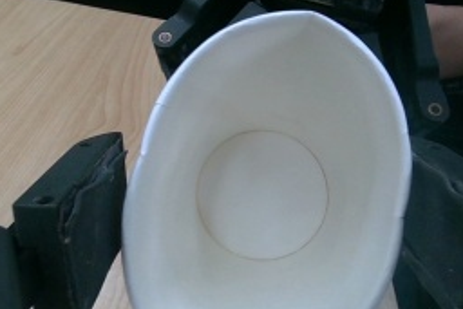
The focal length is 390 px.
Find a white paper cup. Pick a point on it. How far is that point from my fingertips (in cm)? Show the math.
Where the fingertips would meet: at (266, 171), depth ~ 11.2 cm
White paper cup: at (270, 187), depth ~ 11.8 cm
Forward = object depth - fingertip depth = 11.8 - 11.2 = 0.6 cm
Right of the fingertips ~ 0.2 cm
Down from the fingertips ~ 0.5 cm
Total distance = sqrt(forward**2 + right**2 + down**2) = sqrt(0.6**2 + 0.2**2 + 0.5**2) = 0.8 cm
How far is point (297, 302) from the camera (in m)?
0.096
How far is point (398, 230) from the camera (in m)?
0.086
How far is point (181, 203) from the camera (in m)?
0.106
